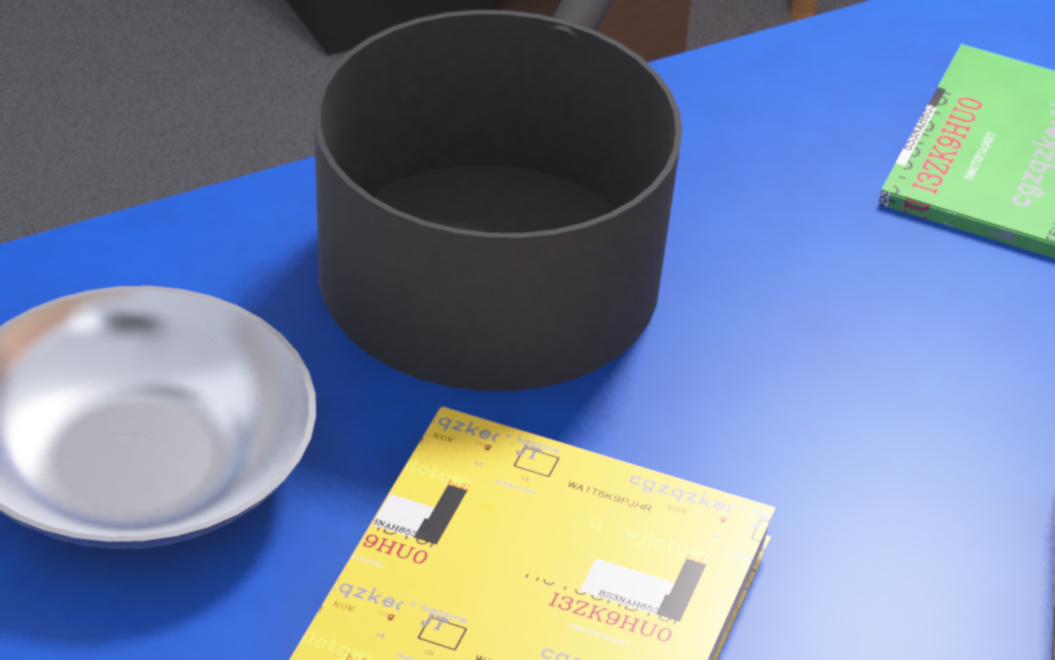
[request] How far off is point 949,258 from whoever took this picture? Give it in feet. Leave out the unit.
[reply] 4.6
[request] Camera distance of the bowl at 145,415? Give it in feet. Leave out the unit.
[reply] 4.2
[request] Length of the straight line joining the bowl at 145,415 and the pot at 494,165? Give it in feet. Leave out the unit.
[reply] 0.8
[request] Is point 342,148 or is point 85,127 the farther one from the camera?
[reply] point 85,127
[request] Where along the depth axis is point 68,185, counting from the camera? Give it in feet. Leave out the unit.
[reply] 9.3
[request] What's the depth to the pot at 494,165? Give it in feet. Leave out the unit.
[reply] 4.6
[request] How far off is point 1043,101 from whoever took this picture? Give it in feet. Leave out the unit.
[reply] 4.8
